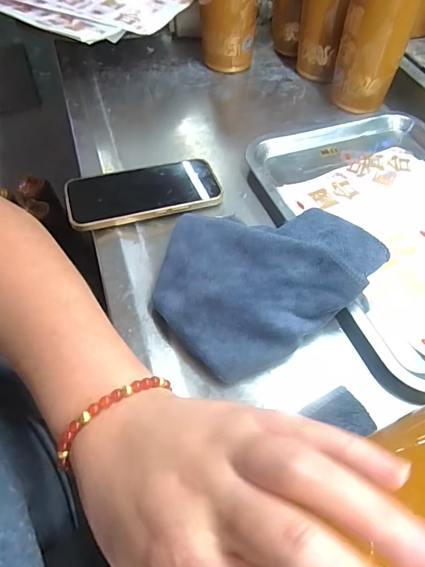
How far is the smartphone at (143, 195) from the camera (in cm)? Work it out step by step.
Edges: (65, 209), (219, 182)
Physical size parallel to the image plane ≈ 16.8 cm
Size in the image = sqrt((219 - 65)^2 + (209 - 182)^2) = 156 px
Focal length ≈ 380 px
Distance = focal length * physical size / size in the image = 380 * 16.8 / 156 = 40.9 cm
